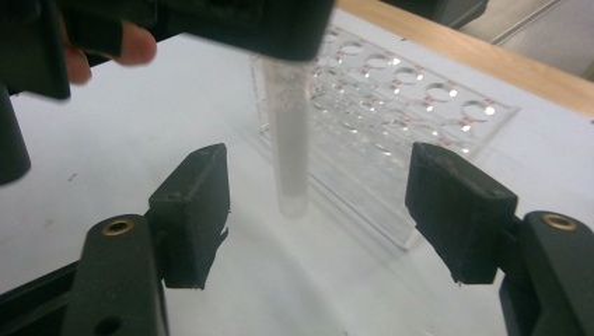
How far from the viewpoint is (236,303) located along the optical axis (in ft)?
0.58

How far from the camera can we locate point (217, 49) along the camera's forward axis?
0.35 meters

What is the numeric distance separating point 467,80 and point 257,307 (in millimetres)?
290

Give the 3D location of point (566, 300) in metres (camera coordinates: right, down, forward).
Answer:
(0.046, 0.022, 0.051)

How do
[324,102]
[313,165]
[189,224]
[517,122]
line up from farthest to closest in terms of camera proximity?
[517,122] > [313,165] > [324,102] > [189,224]

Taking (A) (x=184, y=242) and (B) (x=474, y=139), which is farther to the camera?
(B) (x=474, y=139)

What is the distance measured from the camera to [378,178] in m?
0.18

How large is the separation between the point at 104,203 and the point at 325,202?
164mm

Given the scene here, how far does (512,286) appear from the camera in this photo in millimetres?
71

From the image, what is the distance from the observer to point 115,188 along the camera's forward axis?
23.2 centimetres

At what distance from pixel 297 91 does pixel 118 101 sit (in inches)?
10.56

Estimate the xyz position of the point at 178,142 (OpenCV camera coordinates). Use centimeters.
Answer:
(-10.1, -2.3, 26.2)

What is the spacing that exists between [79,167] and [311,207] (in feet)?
0.63

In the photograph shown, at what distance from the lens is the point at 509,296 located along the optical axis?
0.07 metres

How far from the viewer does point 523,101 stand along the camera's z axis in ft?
0.93

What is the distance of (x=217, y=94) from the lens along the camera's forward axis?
0.30 m

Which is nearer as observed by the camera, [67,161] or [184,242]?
[184,242]
